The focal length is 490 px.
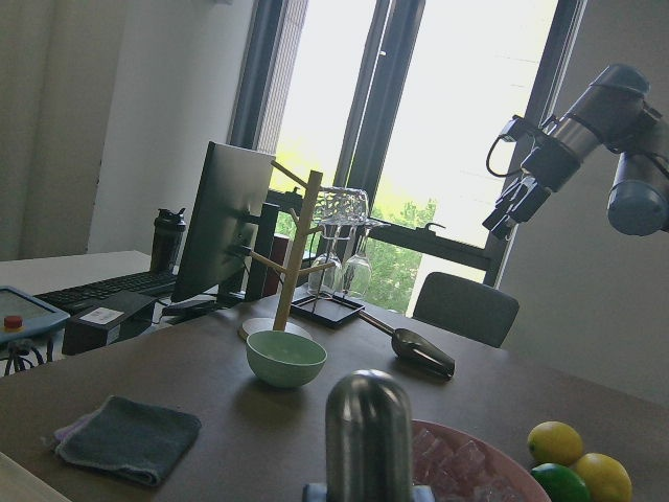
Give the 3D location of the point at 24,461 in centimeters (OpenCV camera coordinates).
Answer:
(-31.0, 20.8, 48.2)

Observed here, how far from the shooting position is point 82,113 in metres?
2.171

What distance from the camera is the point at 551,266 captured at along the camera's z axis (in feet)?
7.220

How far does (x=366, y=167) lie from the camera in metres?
2.824

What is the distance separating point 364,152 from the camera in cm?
281.9

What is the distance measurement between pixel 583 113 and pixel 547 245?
59.51 inches

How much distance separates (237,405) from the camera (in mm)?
688

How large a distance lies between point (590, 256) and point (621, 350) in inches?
16.89

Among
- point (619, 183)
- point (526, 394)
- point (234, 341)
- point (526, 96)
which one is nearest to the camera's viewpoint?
point (619, 183)

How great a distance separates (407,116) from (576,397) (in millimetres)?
2031

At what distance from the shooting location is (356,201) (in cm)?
94.4

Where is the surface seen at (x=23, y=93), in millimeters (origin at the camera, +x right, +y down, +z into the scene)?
(-1393, -717, 2163)

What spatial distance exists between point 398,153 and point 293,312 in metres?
1.866

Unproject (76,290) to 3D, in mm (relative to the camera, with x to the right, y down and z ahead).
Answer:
(-626, 88, 1177)

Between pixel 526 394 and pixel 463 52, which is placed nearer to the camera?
pixel 526 394

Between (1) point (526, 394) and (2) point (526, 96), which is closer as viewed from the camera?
(1) point (526, 394)

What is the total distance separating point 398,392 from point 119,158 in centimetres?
240.5

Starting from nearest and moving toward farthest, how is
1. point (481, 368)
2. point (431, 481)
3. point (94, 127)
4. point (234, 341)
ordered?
point (431, 481), point (234, 341), point (481, 368), point (94, 127)

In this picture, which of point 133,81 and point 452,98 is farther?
point 452,98

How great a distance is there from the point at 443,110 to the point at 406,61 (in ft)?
1.144

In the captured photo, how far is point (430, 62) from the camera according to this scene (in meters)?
2.697

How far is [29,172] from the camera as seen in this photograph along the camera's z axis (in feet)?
7.441

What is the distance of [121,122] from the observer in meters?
2.224
